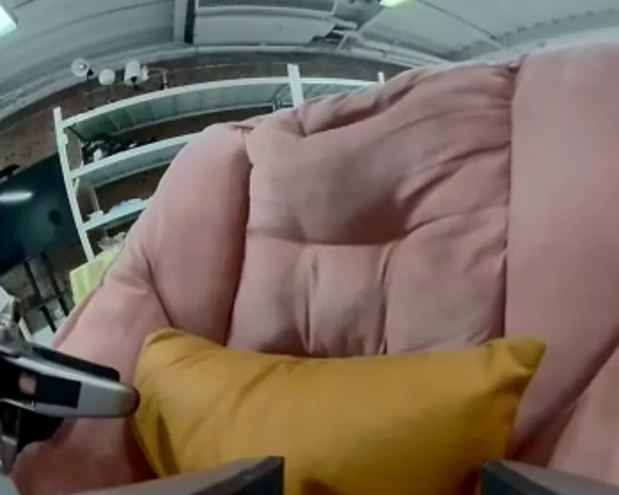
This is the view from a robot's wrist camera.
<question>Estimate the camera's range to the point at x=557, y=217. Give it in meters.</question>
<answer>0.133 m</answer>
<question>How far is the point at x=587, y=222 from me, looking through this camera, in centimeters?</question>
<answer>10.8 cm</answer>
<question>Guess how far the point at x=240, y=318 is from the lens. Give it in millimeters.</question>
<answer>354 mm</answer>
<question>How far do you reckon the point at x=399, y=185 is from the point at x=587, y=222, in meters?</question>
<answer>0.176 m</answer>
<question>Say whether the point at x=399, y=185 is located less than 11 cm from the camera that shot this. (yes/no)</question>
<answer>No</answer>
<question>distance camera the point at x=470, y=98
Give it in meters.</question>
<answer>0.236 m</answer>
